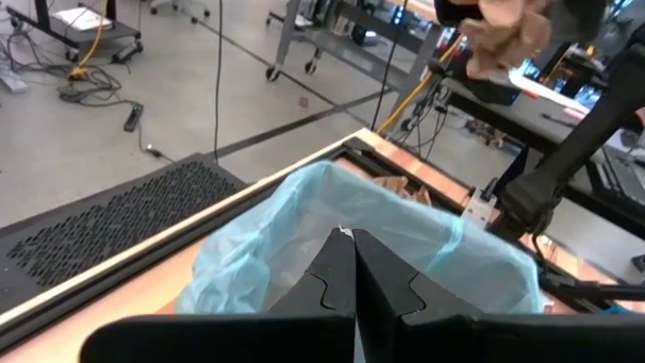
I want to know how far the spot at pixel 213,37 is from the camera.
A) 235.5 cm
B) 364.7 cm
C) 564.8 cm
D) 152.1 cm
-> B
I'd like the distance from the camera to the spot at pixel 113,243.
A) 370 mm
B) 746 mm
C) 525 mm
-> B
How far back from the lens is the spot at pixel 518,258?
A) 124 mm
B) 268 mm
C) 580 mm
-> B
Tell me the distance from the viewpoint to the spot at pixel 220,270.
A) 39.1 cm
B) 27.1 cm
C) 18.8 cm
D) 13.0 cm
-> C
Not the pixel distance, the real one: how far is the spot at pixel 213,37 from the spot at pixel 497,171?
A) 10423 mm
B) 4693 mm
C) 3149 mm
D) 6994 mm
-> C
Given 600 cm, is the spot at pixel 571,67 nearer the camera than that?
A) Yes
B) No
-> A
